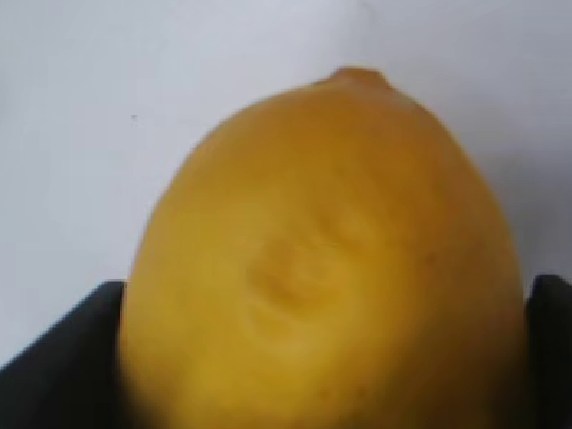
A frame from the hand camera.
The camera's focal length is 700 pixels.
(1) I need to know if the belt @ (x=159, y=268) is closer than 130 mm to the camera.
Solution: I don't see any belt in this image.
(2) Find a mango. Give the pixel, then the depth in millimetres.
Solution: (x=324, y=336), 78 mm
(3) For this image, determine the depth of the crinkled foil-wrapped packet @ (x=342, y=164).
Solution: I don't see a crinkled foil-wrapped packet.
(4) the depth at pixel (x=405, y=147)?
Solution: 86 mm
